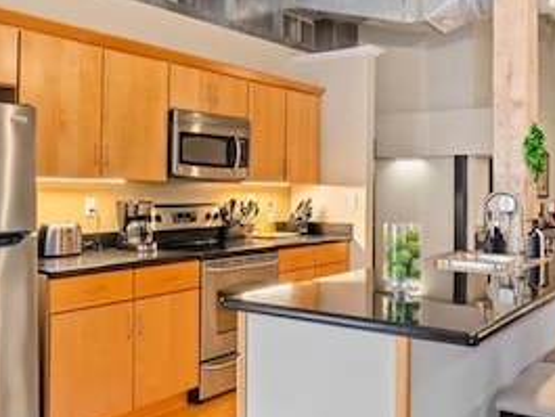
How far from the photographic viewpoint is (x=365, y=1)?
5563 mm

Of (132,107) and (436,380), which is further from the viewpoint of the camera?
(132,107)

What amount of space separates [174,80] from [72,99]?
806mm

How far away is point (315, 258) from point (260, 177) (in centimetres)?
74

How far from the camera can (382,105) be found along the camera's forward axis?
708cm

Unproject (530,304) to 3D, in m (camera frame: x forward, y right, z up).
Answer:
(2.08, 0.81, -0.30)

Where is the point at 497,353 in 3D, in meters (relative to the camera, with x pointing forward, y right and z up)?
(2.52, 0.85, -0.55)

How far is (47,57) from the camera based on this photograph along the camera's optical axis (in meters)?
3.54

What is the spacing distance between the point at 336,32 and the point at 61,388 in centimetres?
447

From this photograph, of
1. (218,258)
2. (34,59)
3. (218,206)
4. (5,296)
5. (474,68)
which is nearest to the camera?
(5,296)

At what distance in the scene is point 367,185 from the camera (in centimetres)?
542

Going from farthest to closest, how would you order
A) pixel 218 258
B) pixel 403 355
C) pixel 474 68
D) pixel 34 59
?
1. pixel 474 68
2. pixel 218 258
3. pixel 34 59
4. pixel 403 355

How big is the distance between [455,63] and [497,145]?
8.54 feet

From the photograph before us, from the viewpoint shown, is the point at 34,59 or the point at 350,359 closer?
the point at 350,359

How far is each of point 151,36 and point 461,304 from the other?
3356 millimetres

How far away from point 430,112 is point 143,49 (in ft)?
11.6

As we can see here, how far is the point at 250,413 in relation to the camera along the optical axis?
2285 millimetres

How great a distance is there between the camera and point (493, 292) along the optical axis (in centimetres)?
229

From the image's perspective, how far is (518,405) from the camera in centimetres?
214

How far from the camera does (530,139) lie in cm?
408

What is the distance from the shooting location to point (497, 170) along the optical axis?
4.37 m

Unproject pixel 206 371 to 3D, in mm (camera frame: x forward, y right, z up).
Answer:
(4044, -420, -980)

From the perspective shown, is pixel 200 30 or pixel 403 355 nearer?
pixel 403 355
